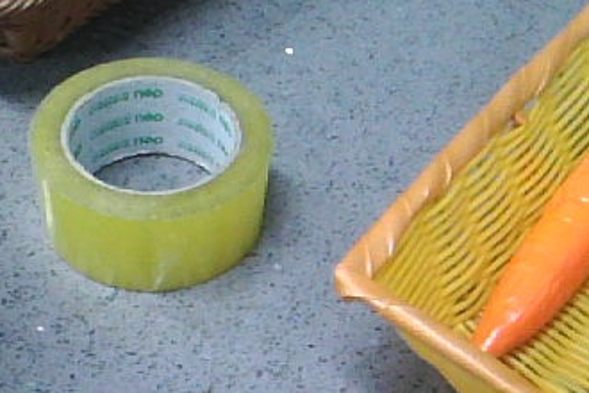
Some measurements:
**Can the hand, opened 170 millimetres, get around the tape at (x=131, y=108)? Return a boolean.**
True

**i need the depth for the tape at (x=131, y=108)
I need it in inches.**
~17.1 inches

